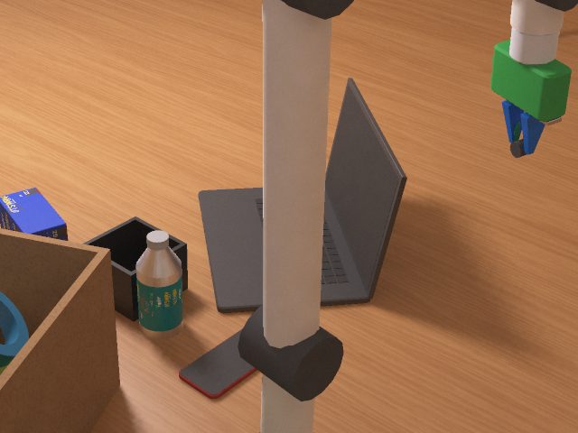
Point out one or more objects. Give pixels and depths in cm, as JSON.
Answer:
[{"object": "laptop", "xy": [348, 220], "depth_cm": 154.4}]

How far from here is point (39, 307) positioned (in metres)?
1.202

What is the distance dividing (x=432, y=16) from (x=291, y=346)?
173.3 centimetres

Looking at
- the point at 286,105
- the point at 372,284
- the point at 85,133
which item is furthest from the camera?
the point at 85,133

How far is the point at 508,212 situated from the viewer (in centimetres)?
167.3

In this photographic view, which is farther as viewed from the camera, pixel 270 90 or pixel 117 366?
pixel 117 366

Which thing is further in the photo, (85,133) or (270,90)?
(85,133)

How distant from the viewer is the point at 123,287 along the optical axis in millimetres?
1348

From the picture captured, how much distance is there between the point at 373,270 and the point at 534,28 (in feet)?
1.528

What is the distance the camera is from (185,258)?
1408mm

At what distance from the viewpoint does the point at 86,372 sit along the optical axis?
1128 millimetres

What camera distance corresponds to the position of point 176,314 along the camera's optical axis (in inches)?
52.19

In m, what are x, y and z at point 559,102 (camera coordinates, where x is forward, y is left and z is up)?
(1.122, -0.325, 0.137)

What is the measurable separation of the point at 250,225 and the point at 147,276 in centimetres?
33.2

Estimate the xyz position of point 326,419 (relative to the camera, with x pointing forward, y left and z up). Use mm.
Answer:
(1212, -49, -264)

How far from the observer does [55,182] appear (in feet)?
5.570

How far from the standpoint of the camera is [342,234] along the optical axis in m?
1.568

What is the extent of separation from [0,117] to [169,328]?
804 millimetres
